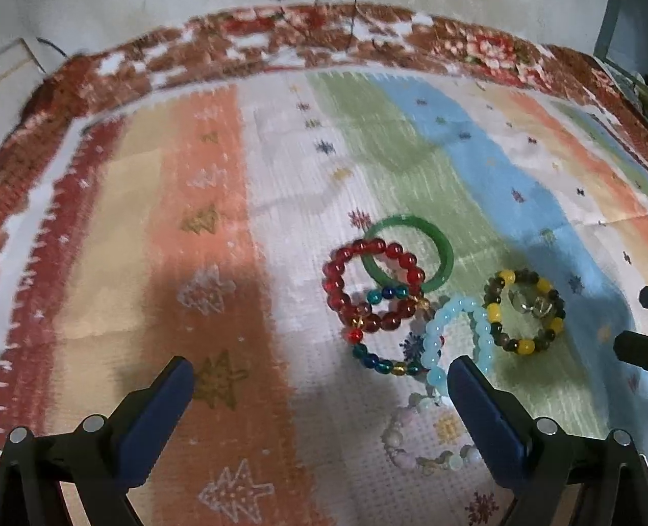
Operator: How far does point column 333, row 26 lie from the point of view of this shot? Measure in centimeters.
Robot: approximately 64.1 centimeters
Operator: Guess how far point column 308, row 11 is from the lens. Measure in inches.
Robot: approximately 25.9 inches
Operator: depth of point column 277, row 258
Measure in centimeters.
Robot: approximately 23.3 centimeters
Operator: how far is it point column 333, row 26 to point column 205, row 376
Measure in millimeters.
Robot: approximately 830 millimeters
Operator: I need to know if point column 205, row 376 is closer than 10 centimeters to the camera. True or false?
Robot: false
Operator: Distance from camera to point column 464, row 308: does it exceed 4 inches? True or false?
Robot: true
